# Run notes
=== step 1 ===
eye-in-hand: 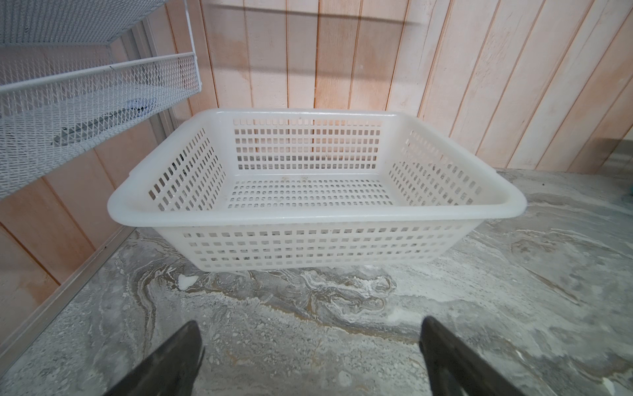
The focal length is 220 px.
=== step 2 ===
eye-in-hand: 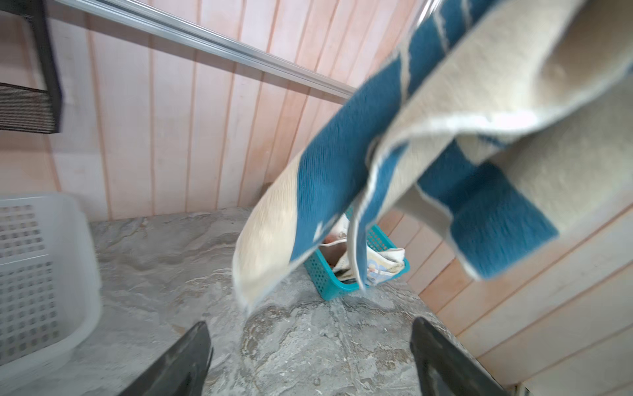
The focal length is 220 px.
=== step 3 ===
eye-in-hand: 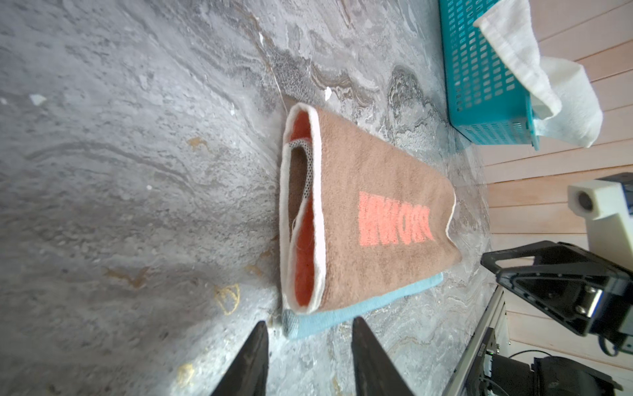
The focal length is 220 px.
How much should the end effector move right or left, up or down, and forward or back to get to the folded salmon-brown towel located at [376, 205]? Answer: The fingertips will meet the folded salmon-brown towel located at [376, 205] after a gripper-frame move of 0.053 metres right, 0.009 metres up and 0.091 metres forward.
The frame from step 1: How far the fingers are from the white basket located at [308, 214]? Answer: Measured at the fingertips, my distance to the white basket located at [308, 214] is 0.085 metres.
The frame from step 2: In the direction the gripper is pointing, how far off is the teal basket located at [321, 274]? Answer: The axial distance from the jaws to the teal basket located at [321, 274] is 0.317 metres.
